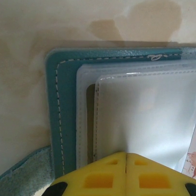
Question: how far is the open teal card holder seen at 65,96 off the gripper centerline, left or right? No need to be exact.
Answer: 1 inch left.

